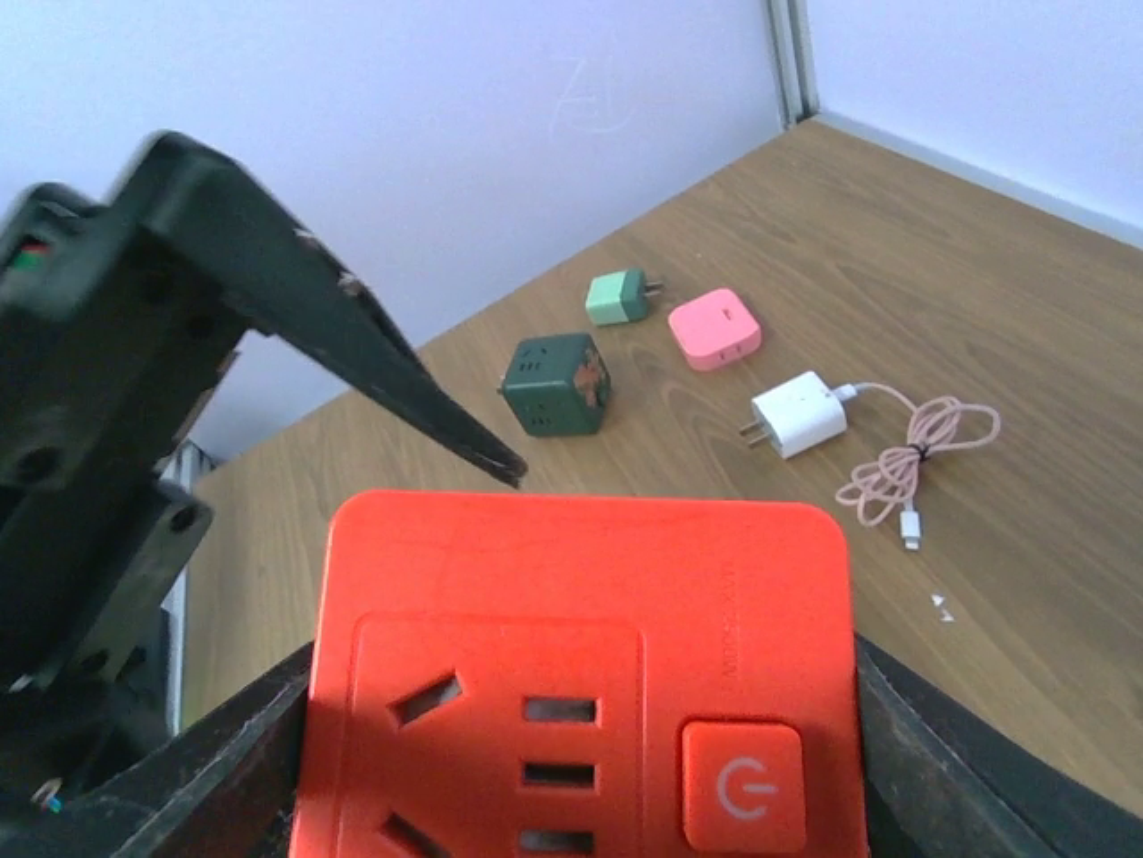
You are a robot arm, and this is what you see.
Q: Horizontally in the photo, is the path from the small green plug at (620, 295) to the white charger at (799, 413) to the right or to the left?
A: right
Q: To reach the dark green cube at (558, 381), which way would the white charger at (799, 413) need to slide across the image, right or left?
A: left
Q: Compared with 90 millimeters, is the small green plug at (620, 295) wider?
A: nope
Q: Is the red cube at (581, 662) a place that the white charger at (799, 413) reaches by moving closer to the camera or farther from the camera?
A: closer
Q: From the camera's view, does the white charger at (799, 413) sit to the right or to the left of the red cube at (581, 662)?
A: right
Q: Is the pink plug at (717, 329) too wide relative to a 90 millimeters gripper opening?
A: nope
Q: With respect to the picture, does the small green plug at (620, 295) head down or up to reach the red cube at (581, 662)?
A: down
